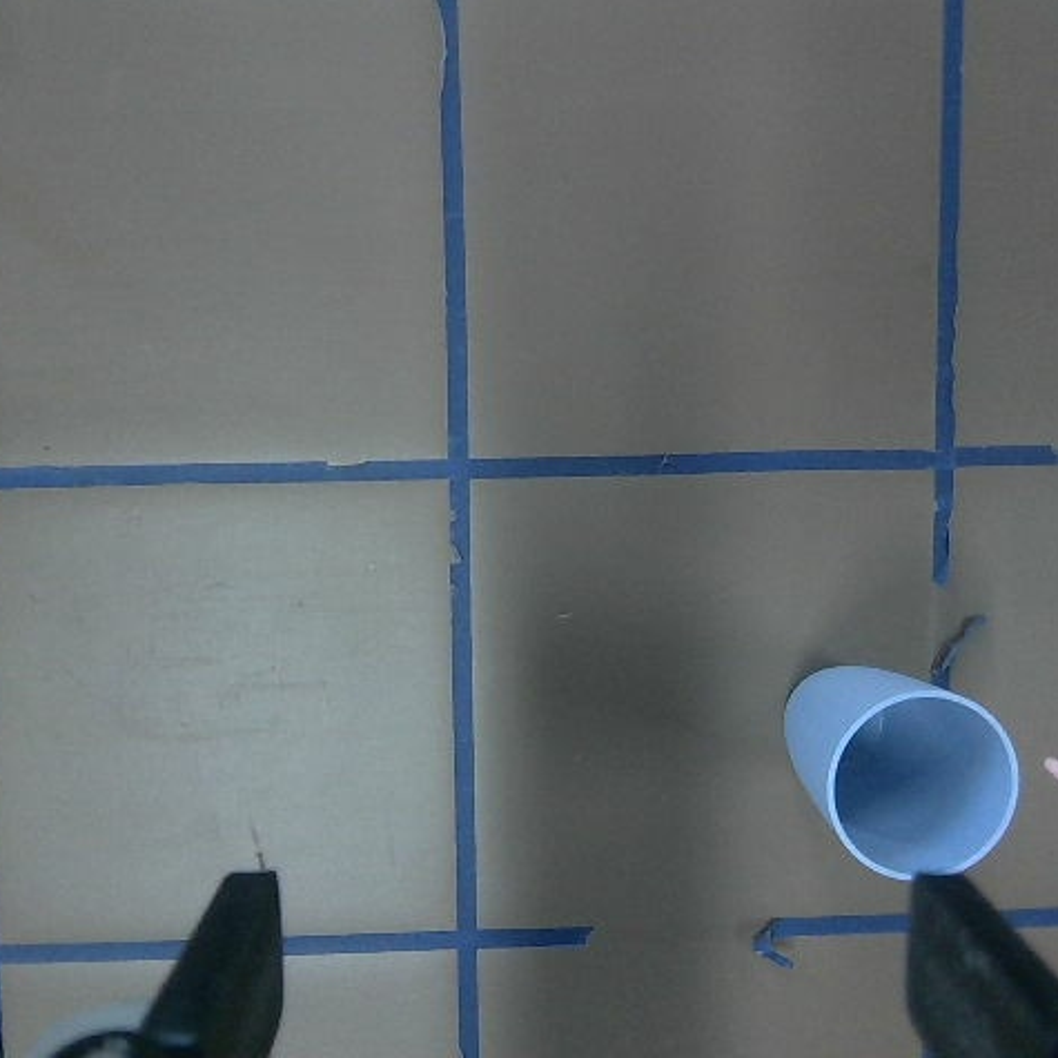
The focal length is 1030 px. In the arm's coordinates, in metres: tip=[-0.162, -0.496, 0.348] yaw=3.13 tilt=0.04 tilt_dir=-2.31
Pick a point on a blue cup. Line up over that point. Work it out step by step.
Blue cup: pixel (909, 769)
Where the gripper would land: (513, 589)
Error right in the picture ≈ 0.188 m
Error up in the picture ≈ -0.085 m
Picture right, in the arm's axes = (cos(yaw), sin(yaw)) = (cos(3.13), sin(3.13)) = (-1.000, 0.012)
Picture up, in the arm's axes = (-sin(yaw), cos(yaw)) = (-0.012, -1.000)
Move = error right × picture right + error up × picture up = 0.188 × (-1.000, 0.012) + (-0.085) × (-0.012, -1.000) = (-0.187, 0.087) m
Target = tip + move = (-0.162, -0.496) + (-0.187, 0.087) = (-0.349, -0.409) m
Length of the move = √((-0.187)² + 0.087²) = 0.206 m
Lined up before moving (within 0.02 m)? 0.206 ≥ 0.02, so no
